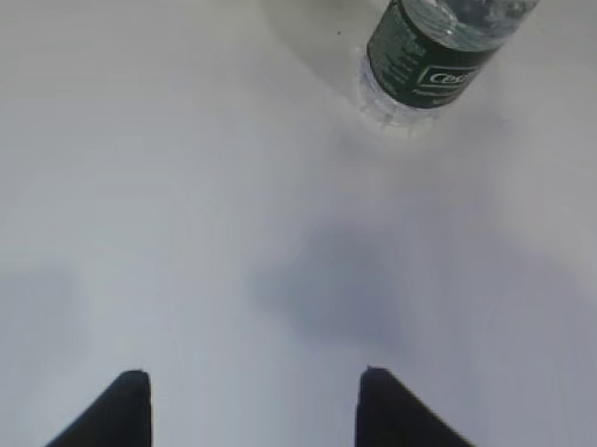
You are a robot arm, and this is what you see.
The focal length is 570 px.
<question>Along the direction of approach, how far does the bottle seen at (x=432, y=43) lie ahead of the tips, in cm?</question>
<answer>~19.1 cm</answer>
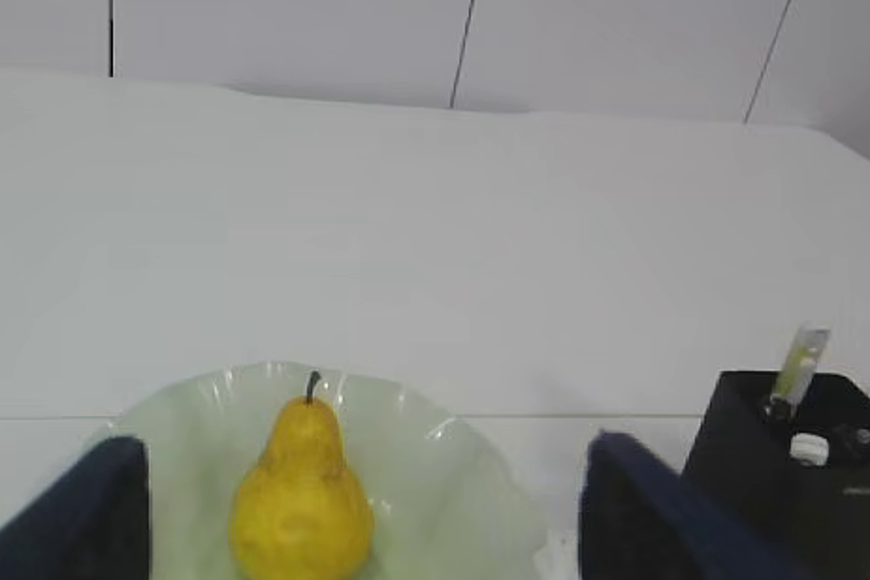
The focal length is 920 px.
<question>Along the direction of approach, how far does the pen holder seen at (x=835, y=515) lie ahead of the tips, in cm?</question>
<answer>~26.2 cm</answer>
